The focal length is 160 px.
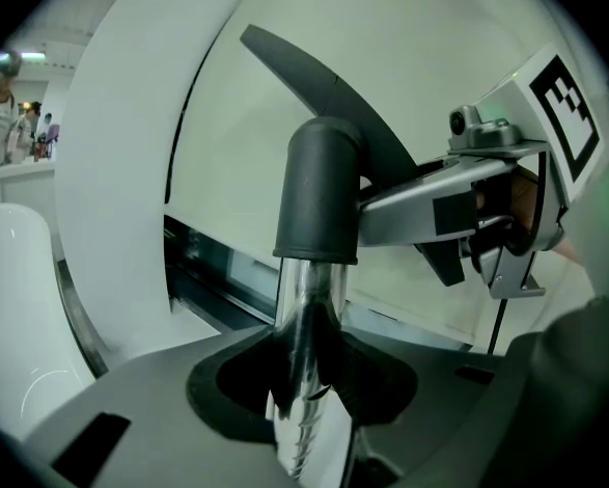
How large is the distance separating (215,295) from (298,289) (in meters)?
0.48

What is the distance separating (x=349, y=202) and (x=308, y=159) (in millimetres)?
30

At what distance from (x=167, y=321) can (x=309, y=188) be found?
0.50 metres

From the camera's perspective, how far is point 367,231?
3.47 inches

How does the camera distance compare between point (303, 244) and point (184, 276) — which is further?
point (184, 276)

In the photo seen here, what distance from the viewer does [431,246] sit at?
0.291 feet

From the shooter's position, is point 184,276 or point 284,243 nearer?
point 284,243

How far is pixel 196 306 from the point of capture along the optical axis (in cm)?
38.2

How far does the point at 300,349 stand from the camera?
7.1cm

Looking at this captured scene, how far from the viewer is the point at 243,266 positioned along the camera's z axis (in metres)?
0.54

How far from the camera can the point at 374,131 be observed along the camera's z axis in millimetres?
73

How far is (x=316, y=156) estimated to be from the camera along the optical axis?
68 millimetres

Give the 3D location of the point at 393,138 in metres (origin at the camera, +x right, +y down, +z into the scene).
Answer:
(0.050, -0.059, 0.072)

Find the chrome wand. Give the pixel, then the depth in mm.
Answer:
(307, 298), 73 mm

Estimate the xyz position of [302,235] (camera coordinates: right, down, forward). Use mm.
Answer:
(-1, -4, 75)

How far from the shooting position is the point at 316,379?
0.07m

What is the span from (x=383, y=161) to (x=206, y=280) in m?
0.57

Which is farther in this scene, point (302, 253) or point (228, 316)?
point (228, 316)
